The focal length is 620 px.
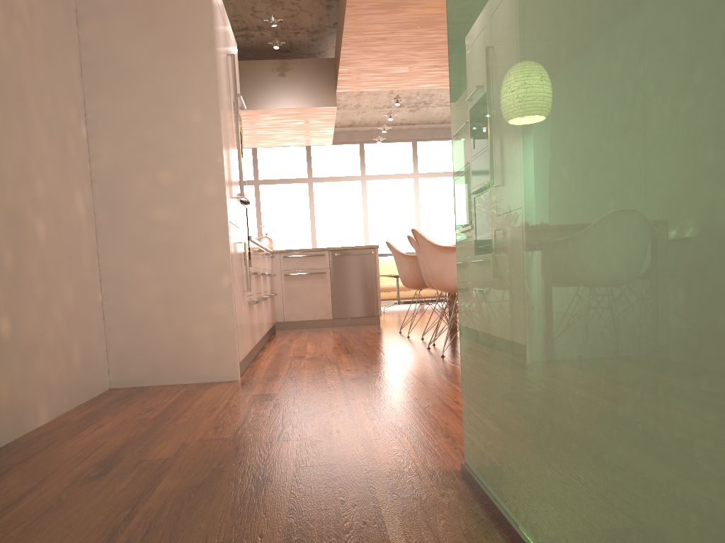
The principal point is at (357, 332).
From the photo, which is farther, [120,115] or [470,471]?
[120,115]

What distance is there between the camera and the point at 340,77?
7.01 meters

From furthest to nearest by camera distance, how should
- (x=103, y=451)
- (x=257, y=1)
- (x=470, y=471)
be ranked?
(x=257, y=1), (x=103, y=451), (x=470, y=471)

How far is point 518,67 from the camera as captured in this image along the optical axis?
1104 millimetres

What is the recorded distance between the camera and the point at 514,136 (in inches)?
45.2

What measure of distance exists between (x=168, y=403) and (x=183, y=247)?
0.95 metres

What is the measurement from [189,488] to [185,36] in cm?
267

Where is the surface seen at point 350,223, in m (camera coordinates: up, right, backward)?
(2.11, -0.14, -12.07)

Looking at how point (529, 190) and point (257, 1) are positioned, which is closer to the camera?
point (529, 190)

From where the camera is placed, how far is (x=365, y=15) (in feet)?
17.7

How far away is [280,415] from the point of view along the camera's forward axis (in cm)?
257

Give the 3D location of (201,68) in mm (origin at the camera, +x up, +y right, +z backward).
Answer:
(1432, -850, -3397)

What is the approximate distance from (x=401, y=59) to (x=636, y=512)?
6.52 meters

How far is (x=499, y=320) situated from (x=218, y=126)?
2.61 m

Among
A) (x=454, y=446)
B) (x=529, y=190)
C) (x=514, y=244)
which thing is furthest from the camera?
(x=454, y=446)

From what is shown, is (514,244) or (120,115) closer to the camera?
(514,244)

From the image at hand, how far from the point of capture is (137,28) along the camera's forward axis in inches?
132

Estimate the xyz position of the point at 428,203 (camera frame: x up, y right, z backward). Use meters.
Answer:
(2.51, 1.38, -12.14)

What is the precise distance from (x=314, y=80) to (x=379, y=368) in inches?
198

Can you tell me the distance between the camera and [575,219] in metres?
0.90

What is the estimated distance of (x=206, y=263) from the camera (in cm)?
349

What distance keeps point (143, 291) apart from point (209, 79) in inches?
47.9

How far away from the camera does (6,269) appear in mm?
2408
